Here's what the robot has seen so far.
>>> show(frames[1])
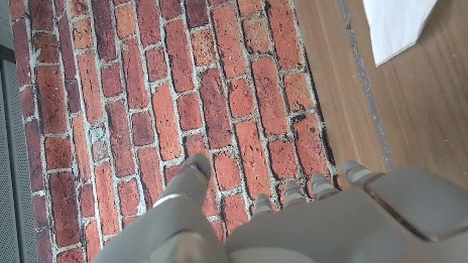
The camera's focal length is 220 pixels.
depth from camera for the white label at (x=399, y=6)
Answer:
16.0 cm
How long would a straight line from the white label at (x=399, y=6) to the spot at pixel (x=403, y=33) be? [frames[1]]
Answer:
2.0 cm
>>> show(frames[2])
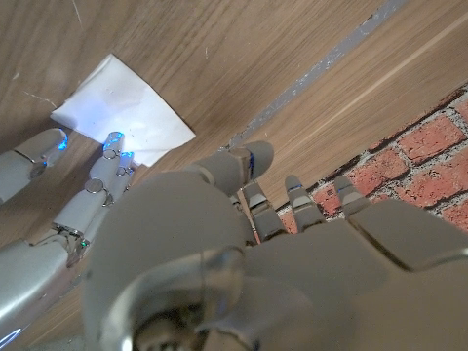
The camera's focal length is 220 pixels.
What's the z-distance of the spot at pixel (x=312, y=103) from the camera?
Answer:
27.3 cm
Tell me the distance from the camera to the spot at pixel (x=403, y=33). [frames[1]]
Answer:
15.6 cm
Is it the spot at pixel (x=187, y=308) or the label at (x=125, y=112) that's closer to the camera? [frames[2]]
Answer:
the spot at pixel (x=187, y=308)
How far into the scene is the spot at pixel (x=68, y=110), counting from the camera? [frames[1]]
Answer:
71.7 cm
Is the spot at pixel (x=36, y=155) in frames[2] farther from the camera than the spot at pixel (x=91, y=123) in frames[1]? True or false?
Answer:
false
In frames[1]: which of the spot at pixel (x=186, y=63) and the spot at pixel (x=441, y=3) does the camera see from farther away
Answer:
the spot at pixel (x=186, y=63)
